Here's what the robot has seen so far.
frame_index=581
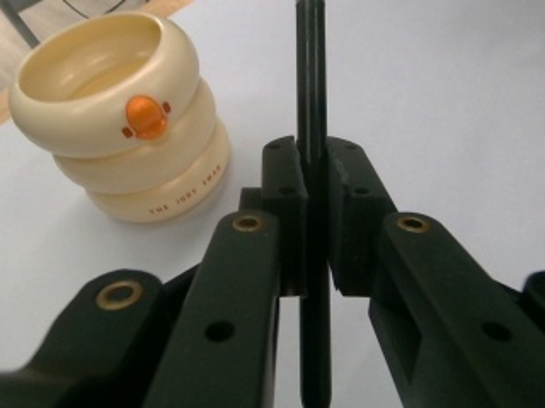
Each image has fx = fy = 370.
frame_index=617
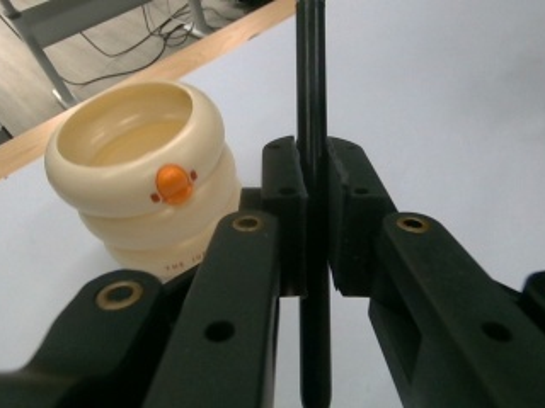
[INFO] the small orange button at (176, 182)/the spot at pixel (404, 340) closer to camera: the spot at pixel (404, 340)
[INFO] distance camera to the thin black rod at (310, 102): 4.3 inches
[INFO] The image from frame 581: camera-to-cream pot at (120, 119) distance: 7.0 inches
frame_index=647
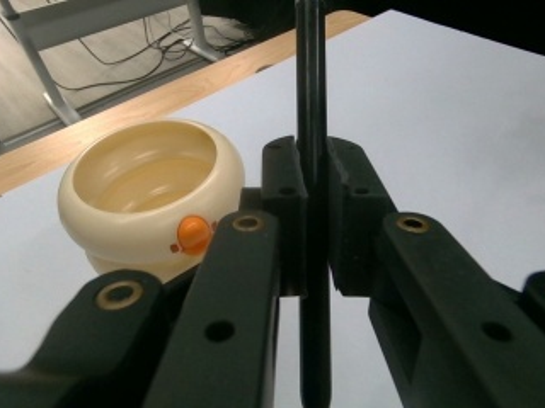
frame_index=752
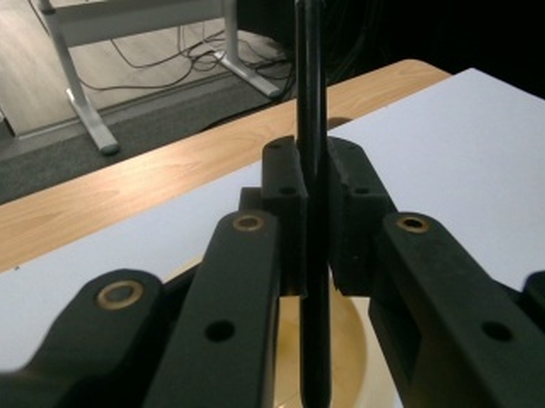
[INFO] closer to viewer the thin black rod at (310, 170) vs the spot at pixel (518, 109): the thin black rod at (310, 170)
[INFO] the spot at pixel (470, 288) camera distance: 2.4 inches
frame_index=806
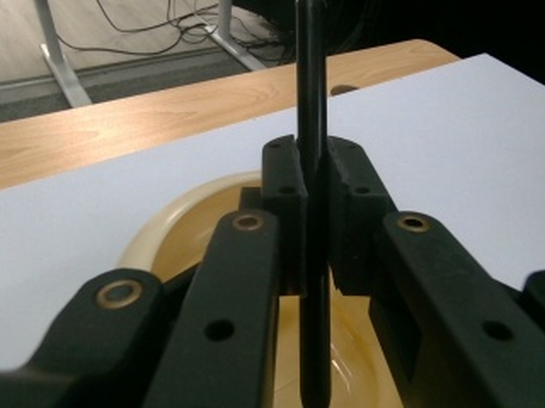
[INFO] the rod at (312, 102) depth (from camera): 4.3 inches
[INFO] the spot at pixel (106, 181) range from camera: 9.6 inches
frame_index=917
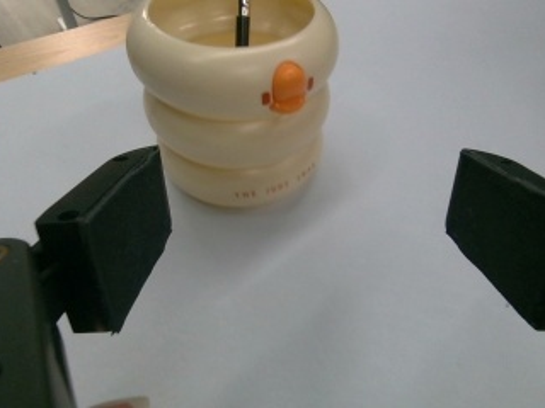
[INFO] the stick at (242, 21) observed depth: 7.5 inches
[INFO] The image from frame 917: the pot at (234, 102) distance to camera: 6.2 inches
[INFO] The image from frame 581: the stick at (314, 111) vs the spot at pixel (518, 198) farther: the spot at pixel (518, 198)
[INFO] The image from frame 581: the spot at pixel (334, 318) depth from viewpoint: 7.7 inches
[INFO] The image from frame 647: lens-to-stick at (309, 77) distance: 4.3 inches
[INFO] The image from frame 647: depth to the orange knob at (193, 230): 7.2 inches
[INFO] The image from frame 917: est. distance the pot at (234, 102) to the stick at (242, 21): 2.4 inches
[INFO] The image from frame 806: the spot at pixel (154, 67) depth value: 65.1 inches
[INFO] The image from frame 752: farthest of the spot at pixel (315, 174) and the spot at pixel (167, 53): the spot at pixel (167, 53)
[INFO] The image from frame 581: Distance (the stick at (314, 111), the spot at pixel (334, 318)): 4.9 inches
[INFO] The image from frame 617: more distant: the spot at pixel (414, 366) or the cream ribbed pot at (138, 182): the cream ribbed pot at (138, 182)
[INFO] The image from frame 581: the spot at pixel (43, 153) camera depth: 12.5 inches
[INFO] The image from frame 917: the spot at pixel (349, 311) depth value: 7.3 inches
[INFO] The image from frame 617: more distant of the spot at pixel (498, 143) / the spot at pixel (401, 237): the spot at pixel (498, 143)
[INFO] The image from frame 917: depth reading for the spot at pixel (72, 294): 2.9 inches
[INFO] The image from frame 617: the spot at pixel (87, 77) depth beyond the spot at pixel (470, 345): 71.6 inches
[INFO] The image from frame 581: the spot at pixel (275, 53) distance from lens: 13.3 inches
